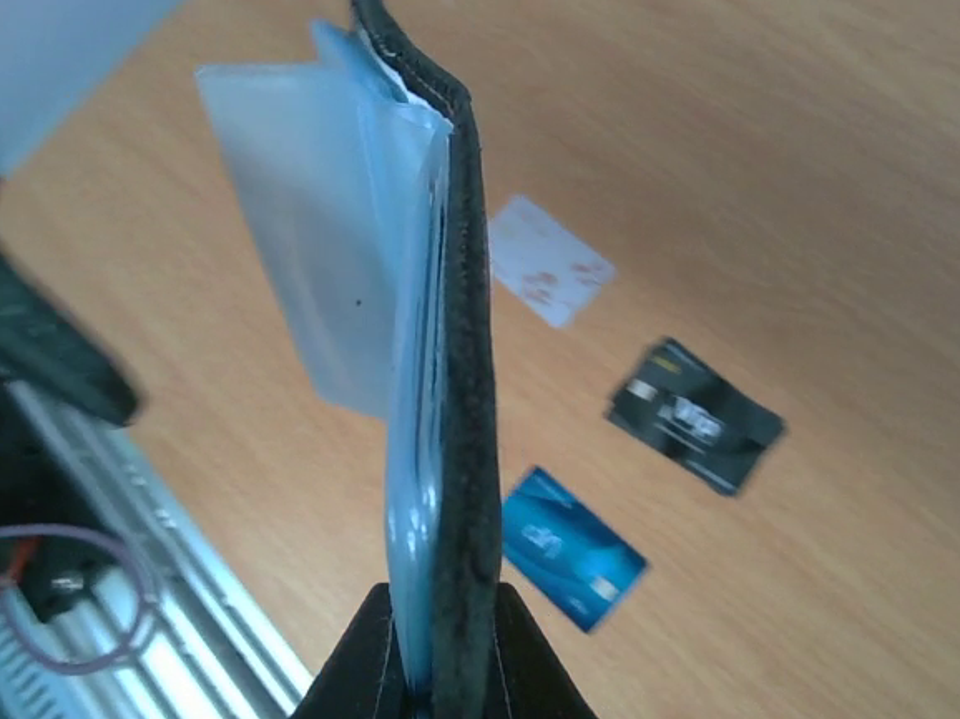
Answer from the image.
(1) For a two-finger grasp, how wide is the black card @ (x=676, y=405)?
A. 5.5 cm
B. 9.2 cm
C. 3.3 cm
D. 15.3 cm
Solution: A
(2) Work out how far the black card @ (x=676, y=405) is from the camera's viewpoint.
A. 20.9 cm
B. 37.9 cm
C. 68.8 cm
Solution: B
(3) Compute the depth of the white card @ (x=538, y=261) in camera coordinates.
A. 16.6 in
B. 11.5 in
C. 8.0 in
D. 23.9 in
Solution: A
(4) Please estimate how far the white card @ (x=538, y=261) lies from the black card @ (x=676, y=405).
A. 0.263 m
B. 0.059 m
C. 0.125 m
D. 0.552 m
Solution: C
